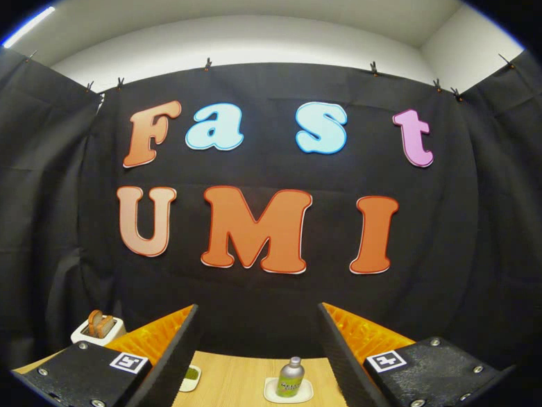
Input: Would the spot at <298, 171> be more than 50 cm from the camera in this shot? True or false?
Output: True
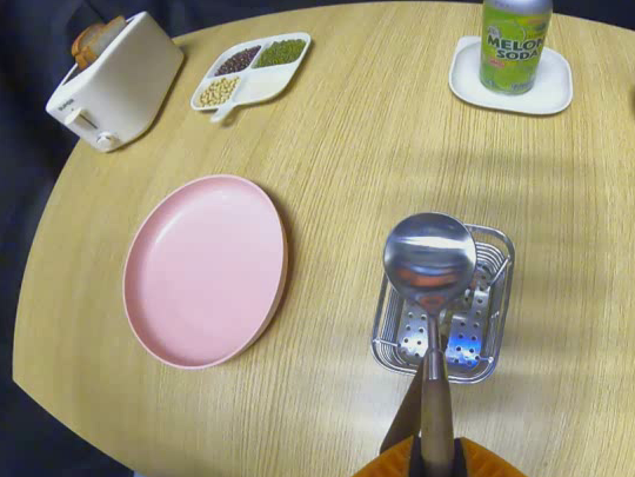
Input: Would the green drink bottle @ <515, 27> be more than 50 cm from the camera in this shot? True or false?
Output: False
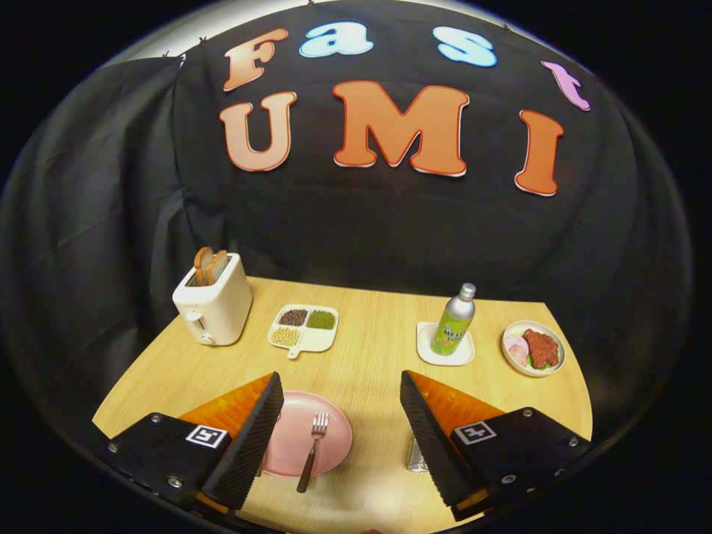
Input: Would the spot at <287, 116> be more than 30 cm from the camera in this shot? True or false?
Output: True
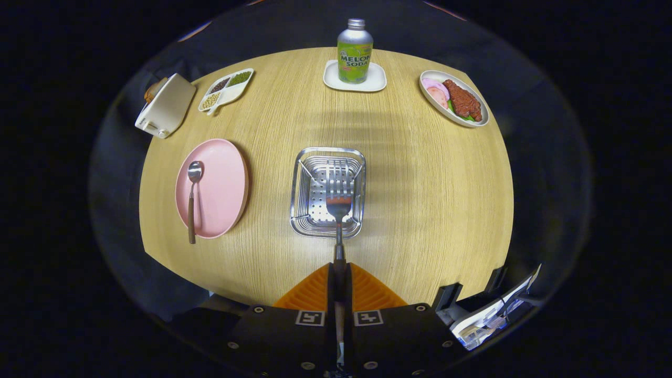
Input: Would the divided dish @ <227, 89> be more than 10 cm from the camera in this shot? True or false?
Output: True
